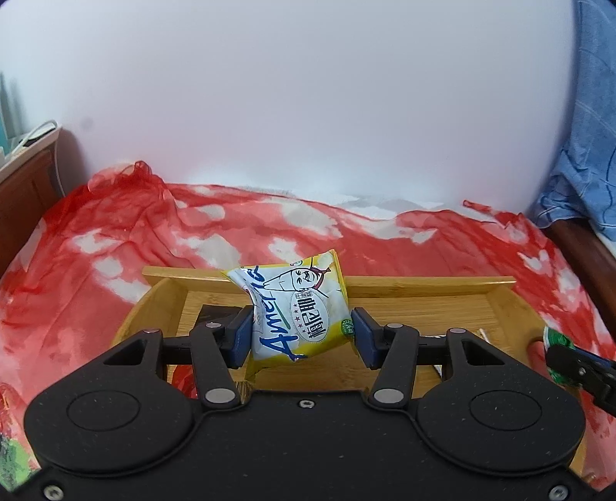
**Question:** the white wall at 308,96 or the wooden tray at 424,287 nearer to camera
[A] the wooden tray
[B] the white wall
**Answer:** [A]

**Question:** Depth of pixel 442,93 from the viewer?
[A] 23.1 in
[B] 14.4 in
**Answer:** [B]

**Question:** What distance separates pixel 419,419 from the camera?
[A] 1.9 in
[B] 3.3 in
**Answer:** [A]

**Question:** What's the depth of pixel 165,292 in this frame?
[A] 8.4 in
[B] 28.1 in
[C] 15.3 in
**Answer:** [A]

**Question:** please estimate depth for pixel 161,224
[A] 44.7 in
[B] 6.7 in
[C] 12.6 in
[D] 23.8 in
**Answer:** [C]

**Question:** Compute the depth of pixel 144,290 in camera coordinates.
[A] 15.2 in
[B] 9.4 in
**Answer:** [B]

